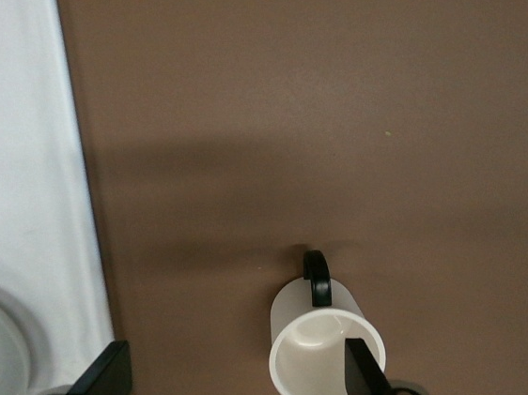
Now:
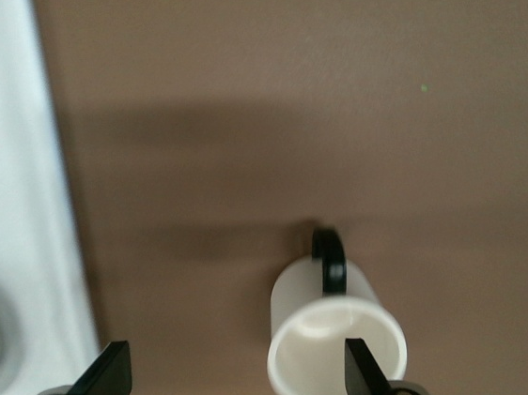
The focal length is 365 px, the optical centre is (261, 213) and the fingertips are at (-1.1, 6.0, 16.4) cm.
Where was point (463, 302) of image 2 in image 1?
[436, 312]
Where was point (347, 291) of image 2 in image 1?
[332, 303]
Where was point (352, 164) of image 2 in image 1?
[334, 195]
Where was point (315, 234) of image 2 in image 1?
[305, 255]
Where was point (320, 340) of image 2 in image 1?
[313, 346]
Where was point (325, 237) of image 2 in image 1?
[312, 256]
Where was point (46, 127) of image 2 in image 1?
[77, 164]
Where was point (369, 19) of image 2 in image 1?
[344, 74]
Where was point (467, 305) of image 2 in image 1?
[440, 315]
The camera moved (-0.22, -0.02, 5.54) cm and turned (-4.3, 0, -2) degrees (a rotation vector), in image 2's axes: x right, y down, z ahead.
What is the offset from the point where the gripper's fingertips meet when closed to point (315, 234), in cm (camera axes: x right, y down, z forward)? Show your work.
Same point in image 1: (305, 255)
Lens distortion: small
Corrected for the turn = (305, 255) rotated by (4.3, 0, 2) degrees = (304, 229)
Disparity in x = 304 − 315 = -11 px
Pixels from centre = 304 − 261 = 43 px
Depth = (focal length × move right − pixels from centre × move ahead) / disparity = (365 × (-0.22) − 43 × 5.54) / (-11) = (-80.3 − 238.22) / (-11) = -318.52 / (-11) = 29.0 cm
Right of the camera = (x − centre x) × depth / focal length = (315 − 261) × 29.0 / 365 = 4.3 cm
Down from the camera = (y − centre y) × depth / focal length = (234 − 213) × 29.0 / 365 = 1.7 cm
Offset = (right, down, depth) − fingertips = (4.3, 1.7, 29.0) − (-1.1, 6.0, 16.4) = (5.4, -4.3, 12.6) cm
Between the fingers? no
